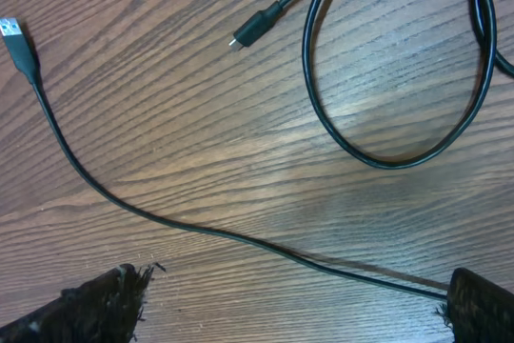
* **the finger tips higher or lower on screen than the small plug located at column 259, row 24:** lower
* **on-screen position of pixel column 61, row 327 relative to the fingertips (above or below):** below
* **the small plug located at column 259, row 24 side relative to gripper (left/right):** left
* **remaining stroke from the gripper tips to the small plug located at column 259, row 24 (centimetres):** 14
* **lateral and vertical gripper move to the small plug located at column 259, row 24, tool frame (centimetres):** 3 to the left; 7 up
